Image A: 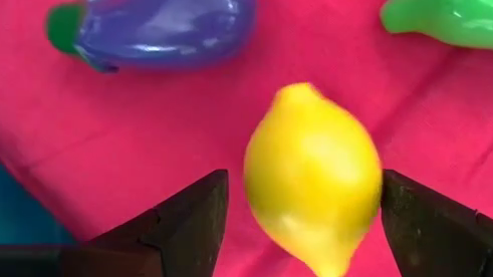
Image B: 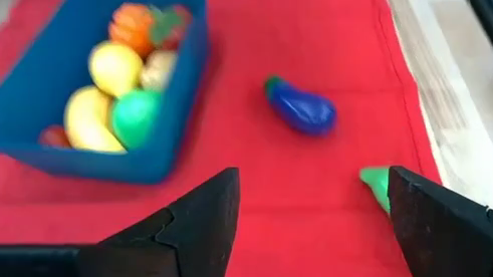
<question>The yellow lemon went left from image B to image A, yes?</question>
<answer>no</answer>
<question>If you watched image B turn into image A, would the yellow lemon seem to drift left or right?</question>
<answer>right</answer>
